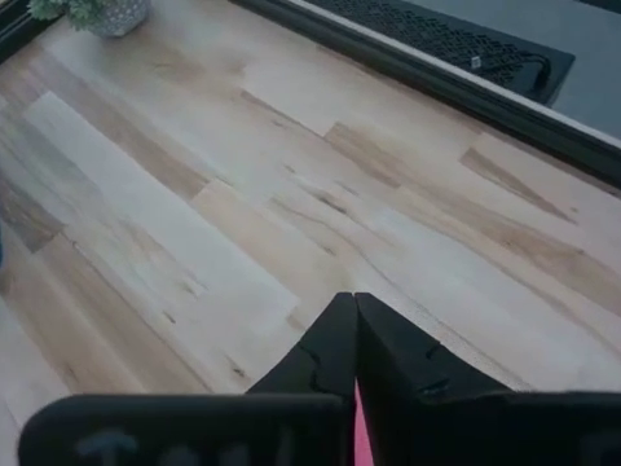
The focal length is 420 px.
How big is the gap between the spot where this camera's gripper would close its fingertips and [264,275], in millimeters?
247

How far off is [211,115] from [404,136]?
0.656ft

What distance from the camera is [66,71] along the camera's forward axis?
1.683 ft

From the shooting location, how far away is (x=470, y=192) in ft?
1.16

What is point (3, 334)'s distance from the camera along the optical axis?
0.37 m

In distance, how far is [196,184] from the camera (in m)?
0.40

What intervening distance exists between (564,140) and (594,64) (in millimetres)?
1391

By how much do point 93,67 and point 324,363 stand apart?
0.56m

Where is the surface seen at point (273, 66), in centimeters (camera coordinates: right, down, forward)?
(-4.0, -18.1, 45.6)

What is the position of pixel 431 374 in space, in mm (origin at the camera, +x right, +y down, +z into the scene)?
(18, 21, 63)

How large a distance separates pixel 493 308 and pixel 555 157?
0.15 meters

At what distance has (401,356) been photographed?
70 mm

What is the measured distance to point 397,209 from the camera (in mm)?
357

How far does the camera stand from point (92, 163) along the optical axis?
438 mm

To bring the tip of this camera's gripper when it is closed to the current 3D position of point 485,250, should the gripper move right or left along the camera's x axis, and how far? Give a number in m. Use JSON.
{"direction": "right", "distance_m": 0.127}

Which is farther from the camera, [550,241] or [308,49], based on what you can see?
[308,49]

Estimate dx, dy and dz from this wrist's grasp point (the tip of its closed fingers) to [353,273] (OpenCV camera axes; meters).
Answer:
(0.024, 0.014, 0.229)

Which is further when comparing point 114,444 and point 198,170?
point 198,170

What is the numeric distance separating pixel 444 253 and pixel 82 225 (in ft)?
1.10

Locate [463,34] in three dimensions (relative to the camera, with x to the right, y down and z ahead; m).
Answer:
(0.290, -0.376, 0.791)

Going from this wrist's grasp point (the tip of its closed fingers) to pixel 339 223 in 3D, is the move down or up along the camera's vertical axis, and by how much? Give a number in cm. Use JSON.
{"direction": "up", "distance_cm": 2.8}

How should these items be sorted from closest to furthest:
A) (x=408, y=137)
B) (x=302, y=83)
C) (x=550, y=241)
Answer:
(x=550, y=241)
(x=408, y=137)
(x=302, y=83)

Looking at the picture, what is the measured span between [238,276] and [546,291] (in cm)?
23.9

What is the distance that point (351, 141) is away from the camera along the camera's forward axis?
39.5cm

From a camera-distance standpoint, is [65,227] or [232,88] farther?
[232,88]

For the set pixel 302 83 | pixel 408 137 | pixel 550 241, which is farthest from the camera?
pixel 302 83

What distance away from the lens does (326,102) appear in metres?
0.42
